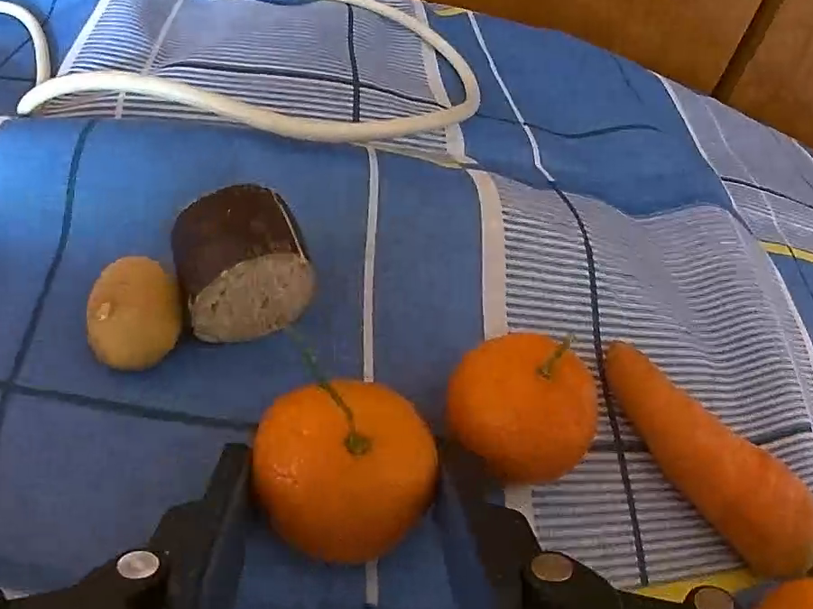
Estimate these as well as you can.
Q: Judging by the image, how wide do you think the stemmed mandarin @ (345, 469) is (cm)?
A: Around 3.8 cm, I'd say.
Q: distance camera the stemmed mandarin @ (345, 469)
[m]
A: The depth is 0.100 m.
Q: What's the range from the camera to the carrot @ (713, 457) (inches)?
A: Depth: 5.1 in.
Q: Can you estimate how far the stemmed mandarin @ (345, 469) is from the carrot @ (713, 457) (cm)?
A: Estimated: 11.1 cm.
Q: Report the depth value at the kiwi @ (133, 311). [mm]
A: That's 127 mm.
